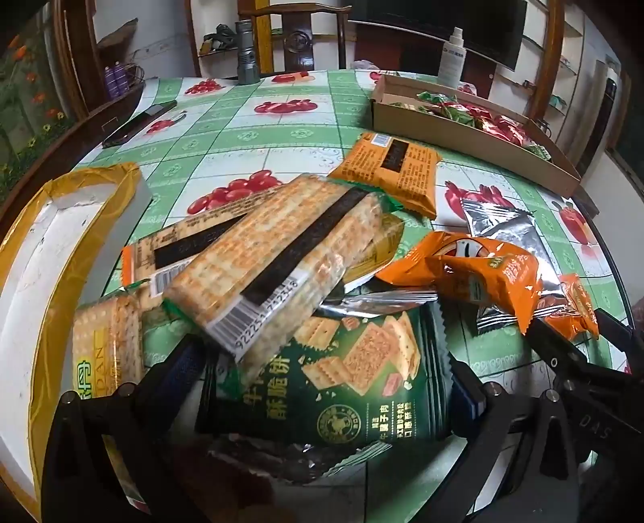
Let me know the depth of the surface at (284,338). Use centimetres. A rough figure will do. 8 cm
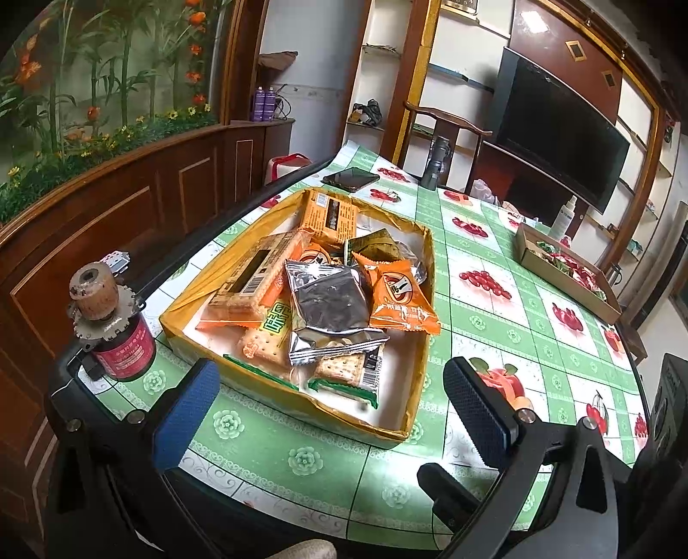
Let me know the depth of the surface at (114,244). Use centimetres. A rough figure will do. 71 cm
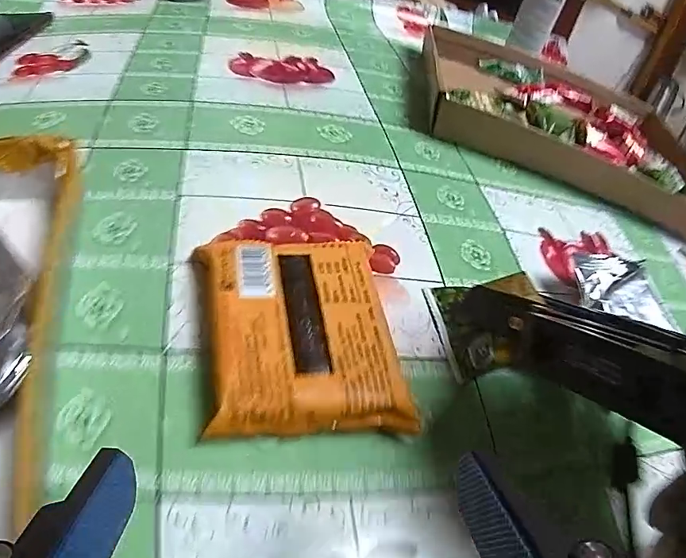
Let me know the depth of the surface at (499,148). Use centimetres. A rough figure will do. 35 cm
